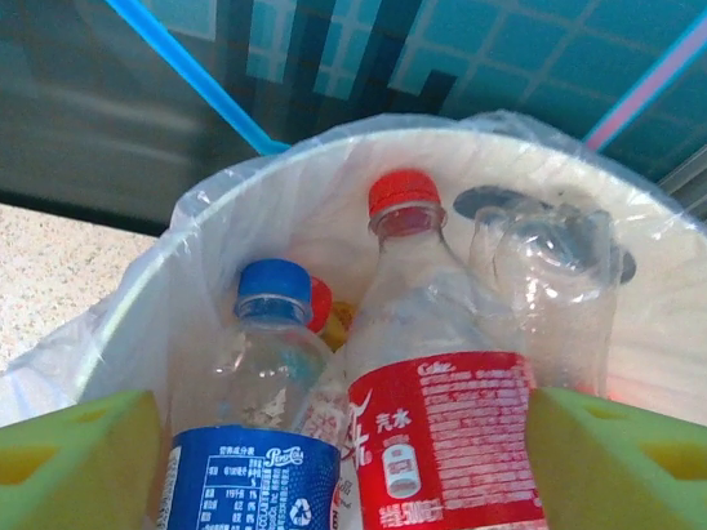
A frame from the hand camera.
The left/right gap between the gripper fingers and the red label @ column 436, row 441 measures 2.7 cm right.
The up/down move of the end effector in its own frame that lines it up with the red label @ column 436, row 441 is 4.3 cm down.
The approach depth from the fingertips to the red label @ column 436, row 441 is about 3.1 cm.
